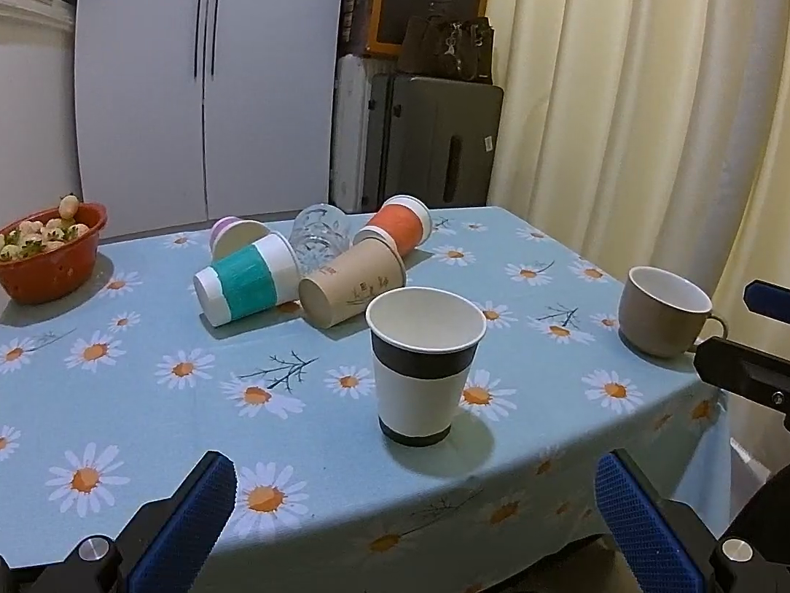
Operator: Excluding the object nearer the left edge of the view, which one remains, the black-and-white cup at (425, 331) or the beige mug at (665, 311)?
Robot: the beige mug
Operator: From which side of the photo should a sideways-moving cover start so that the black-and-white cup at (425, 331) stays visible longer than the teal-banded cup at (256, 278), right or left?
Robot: left
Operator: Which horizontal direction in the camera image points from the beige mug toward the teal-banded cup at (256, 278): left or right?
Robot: left
